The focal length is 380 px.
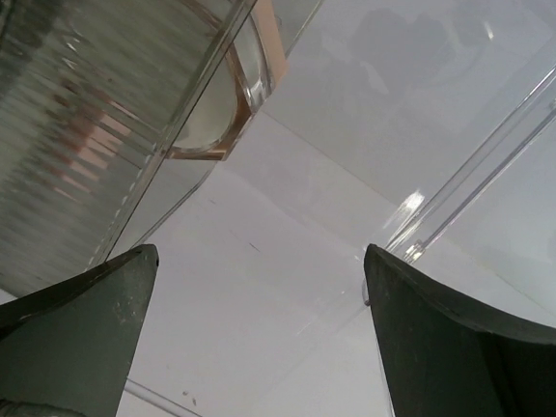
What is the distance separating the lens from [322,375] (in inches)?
20.67

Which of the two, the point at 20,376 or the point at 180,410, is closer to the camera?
the point at 20,376

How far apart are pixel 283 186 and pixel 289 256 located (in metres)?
0.106

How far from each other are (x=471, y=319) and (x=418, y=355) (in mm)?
26

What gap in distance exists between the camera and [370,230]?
0.620 m

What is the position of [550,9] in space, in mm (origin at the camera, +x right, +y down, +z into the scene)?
(238, -174, 327)

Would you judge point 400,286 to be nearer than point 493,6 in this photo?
Yes

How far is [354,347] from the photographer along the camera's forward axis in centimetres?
55.5

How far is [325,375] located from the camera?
527mm

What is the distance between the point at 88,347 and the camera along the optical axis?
0.098 m

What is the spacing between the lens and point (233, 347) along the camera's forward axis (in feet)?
1.605

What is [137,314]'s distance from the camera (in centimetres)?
13.3

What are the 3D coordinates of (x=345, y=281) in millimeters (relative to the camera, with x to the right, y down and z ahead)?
(102, 111, 578)

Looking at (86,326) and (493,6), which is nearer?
(86,326)

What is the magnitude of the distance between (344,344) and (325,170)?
0.268m

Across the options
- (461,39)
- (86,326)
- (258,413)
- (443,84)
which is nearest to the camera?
(86,326)

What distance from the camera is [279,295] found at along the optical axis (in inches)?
20.94

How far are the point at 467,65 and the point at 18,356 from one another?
0.452 metres

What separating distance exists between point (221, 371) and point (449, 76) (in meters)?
0.444

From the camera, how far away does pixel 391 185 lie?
0.620 metres

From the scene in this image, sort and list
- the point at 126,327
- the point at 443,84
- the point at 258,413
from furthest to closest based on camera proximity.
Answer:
the point at 258,413
the point at 443,84
the point at 126,327

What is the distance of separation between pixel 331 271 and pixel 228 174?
0.696 feet

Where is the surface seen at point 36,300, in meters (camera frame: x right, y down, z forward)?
(-0.054, 0.021, 0.084)
